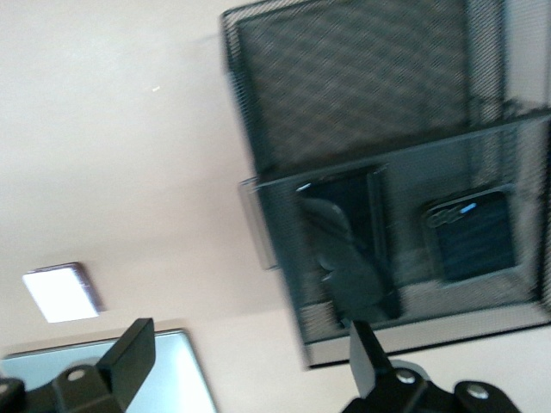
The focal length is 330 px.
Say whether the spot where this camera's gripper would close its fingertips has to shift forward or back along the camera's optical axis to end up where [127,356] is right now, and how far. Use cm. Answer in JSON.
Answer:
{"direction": "back", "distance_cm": 4.2}

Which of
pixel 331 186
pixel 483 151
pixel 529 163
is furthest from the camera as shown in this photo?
pixel 483 151

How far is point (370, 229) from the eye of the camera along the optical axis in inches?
11.28

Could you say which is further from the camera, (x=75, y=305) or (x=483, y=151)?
(x=75, y=305)

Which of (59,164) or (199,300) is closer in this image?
(59,164)

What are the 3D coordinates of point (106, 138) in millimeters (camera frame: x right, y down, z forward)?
(-207, -83, 399)

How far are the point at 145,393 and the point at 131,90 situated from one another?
477mm

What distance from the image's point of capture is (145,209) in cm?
43.2

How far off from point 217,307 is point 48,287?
24.3 cm

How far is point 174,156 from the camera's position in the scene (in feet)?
1.333

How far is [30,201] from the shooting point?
43.0 centimetres

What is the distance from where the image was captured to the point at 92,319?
499 mm

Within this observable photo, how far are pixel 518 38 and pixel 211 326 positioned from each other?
0.497 meters

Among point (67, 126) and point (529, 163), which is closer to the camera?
point (529, 163)

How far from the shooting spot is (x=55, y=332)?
0.510m

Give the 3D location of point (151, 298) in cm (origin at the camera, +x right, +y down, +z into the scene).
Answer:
(-18.3, 13.2, 48.3)

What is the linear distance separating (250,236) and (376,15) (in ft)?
0.965

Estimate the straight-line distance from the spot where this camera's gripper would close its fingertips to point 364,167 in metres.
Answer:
0.161

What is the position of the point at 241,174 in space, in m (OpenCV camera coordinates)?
(-0.045, -0.042, 0.414)

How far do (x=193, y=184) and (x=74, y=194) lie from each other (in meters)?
0.156

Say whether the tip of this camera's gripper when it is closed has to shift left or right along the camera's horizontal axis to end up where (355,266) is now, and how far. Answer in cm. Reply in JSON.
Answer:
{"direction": "right", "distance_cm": 8.1}

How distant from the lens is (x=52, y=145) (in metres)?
0.403

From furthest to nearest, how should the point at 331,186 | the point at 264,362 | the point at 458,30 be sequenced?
the point at 264,362 → the point at 458,30 → the point at 331,186

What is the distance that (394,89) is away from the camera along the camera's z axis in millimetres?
373

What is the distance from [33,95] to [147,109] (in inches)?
5.21

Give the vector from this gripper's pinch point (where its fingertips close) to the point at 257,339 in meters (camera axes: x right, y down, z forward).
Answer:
(-0.020, 0.143, 0.348)

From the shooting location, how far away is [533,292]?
33.2 centimetres
